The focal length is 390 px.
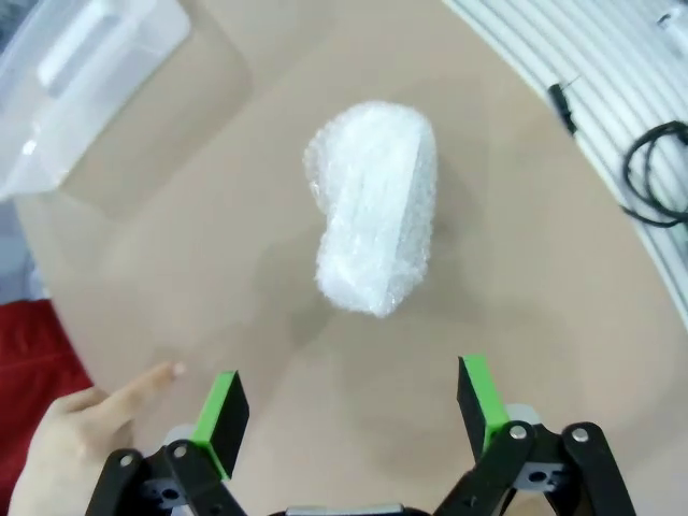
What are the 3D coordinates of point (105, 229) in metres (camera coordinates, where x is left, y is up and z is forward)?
(0.286, 0.041, 0.404)

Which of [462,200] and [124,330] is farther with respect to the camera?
[124,330]

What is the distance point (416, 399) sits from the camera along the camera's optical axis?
0.335 m

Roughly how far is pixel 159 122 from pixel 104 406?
30.7cm

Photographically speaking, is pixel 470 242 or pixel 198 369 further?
pixel 198 369

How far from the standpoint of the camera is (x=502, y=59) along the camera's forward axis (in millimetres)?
304

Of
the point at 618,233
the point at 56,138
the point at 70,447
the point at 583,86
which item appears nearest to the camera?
the point at 70,447

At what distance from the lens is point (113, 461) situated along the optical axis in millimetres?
89

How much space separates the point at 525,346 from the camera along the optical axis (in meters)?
0.313

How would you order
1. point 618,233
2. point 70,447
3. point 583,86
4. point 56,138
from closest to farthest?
point 70,447 → point 618,233 → point 56,138 → point 583,86

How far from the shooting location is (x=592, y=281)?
29.7cm

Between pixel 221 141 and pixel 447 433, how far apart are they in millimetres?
356

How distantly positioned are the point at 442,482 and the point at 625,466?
0.199m

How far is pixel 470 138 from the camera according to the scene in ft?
1.034

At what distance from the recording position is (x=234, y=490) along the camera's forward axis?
384 mm

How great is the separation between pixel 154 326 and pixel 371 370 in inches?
9.50

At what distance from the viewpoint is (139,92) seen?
38.6 cm

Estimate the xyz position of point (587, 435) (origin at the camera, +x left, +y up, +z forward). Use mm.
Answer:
(-64, -46, 83)

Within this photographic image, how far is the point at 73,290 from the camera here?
423 millimetres

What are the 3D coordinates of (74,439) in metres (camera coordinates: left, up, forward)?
(0.174, -0.112, 0.189)

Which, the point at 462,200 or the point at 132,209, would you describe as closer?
the point at 462,200

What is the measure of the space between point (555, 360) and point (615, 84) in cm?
37.4

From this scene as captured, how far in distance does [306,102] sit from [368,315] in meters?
0.204
